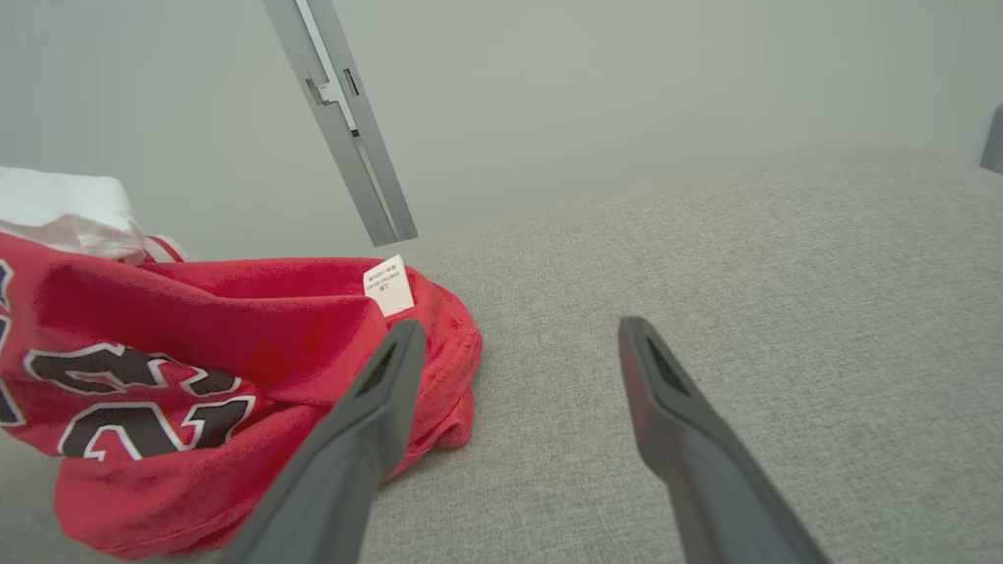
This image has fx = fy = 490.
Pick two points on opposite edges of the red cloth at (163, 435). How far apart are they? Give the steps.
Actual span ≈ 12.6 cm
Endpoints: (150, 553), (184, 263)
Span in the image = √((184 - 150)² + (553 - 263)²) = 292 px
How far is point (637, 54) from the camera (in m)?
0.640
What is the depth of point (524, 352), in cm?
27.0
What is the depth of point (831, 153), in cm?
40.7
